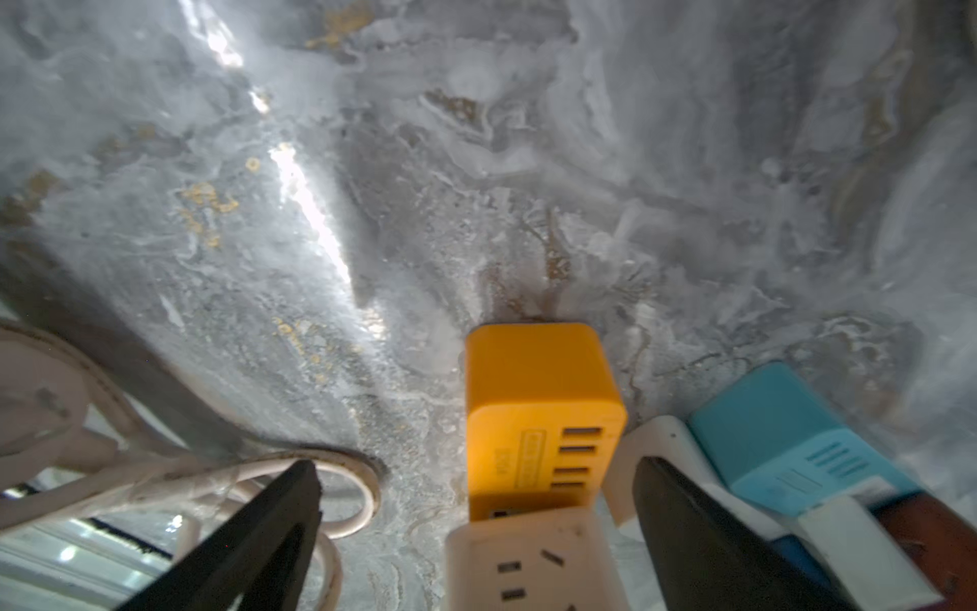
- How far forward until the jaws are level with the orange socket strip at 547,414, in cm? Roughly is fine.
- 1 cm forward.
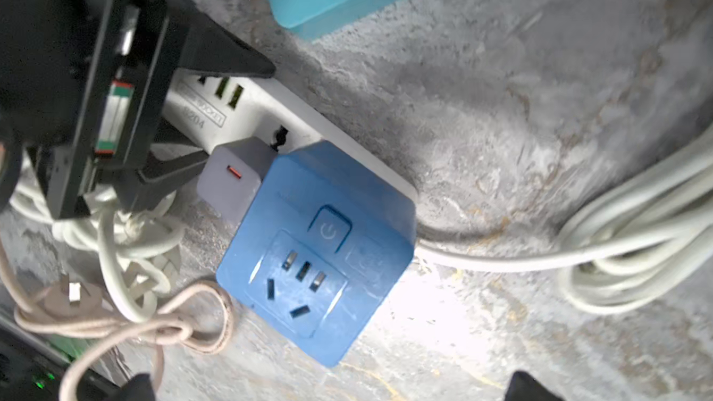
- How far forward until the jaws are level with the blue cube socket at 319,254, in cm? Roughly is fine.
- 5 cm forward.
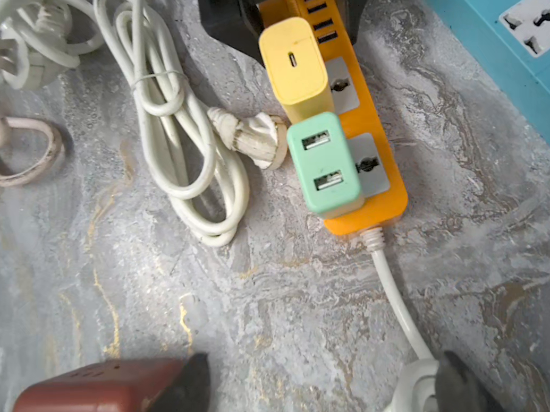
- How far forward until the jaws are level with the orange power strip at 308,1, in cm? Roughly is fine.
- 18 cm forward.
